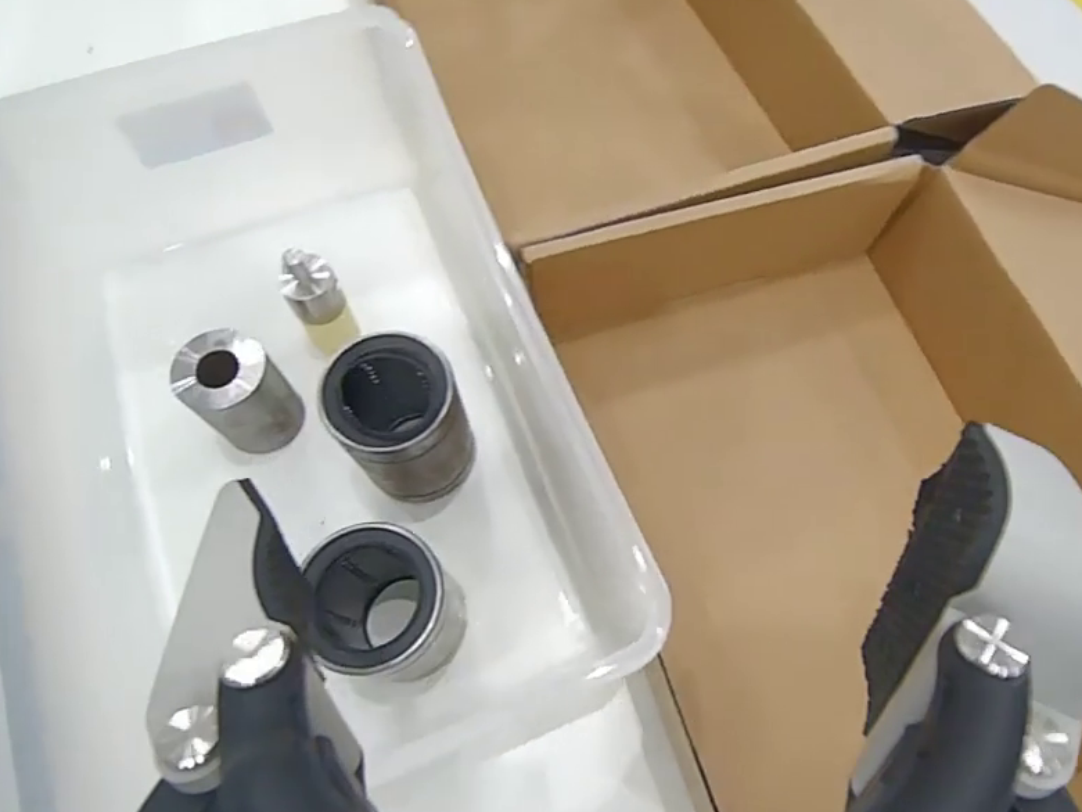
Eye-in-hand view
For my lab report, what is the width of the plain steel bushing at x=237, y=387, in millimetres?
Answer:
approximately 36 millimetres
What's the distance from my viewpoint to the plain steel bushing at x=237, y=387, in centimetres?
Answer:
approximately 26.4 centimetres
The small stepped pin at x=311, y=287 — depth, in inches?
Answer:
approximately 11.4 inches
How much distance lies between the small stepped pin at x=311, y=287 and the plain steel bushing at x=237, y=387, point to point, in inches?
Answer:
approximately 2.1 inches
